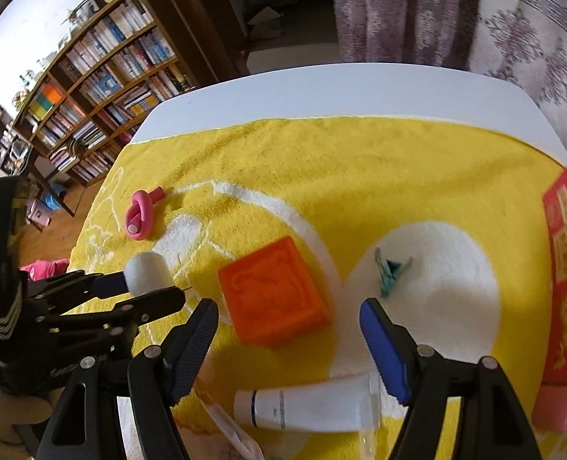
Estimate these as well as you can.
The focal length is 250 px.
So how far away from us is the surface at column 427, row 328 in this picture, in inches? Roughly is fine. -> About 6in from the camera.
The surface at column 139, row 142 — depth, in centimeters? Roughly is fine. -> It's about 38cm away.
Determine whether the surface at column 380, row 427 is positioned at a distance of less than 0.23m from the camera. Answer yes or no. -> yes
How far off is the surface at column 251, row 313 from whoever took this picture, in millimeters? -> It's roughly 134mm from the lens.
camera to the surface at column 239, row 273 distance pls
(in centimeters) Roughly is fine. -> About 15cm from the camera.
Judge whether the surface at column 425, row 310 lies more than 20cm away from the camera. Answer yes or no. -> no
